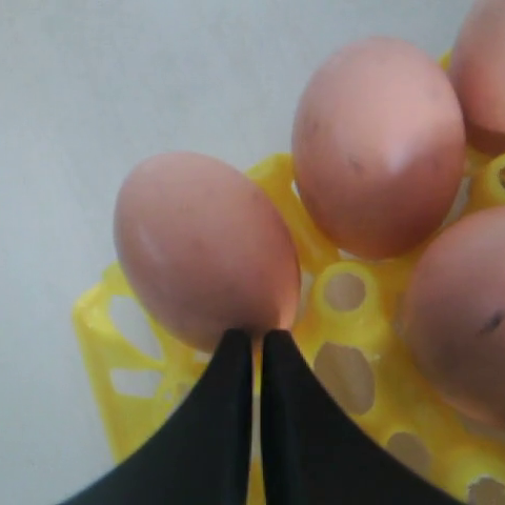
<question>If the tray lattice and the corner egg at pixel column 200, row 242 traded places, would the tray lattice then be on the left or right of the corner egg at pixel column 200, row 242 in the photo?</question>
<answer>Right</answer>
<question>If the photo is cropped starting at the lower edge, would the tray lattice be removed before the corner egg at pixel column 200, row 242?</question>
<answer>Yes</answer>
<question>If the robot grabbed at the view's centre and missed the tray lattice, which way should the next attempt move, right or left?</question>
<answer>Left</answer>
